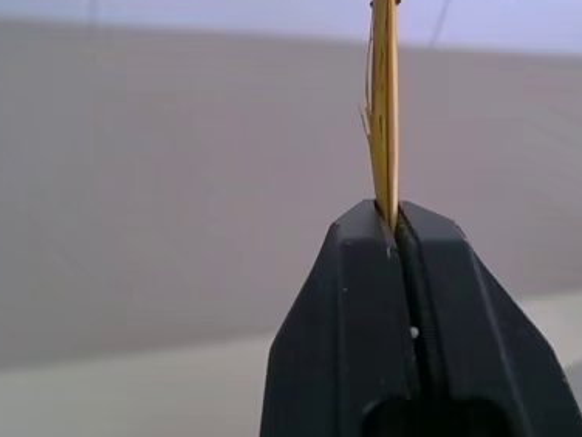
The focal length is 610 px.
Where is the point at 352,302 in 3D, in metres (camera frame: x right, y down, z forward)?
(0.007, 0.010, 0.069)

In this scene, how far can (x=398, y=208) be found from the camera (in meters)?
0.089

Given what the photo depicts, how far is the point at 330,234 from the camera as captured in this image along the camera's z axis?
83 millimetres

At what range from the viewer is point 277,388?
2.50 inches

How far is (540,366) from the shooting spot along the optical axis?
6.4 centimetres

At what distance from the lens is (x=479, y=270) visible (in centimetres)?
7.3

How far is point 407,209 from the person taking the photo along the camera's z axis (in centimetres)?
8.7

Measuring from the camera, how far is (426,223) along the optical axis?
8.2 centimetres

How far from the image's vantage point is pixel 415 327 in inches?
2.72

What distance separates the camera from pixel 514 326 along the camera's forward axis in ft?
0.221
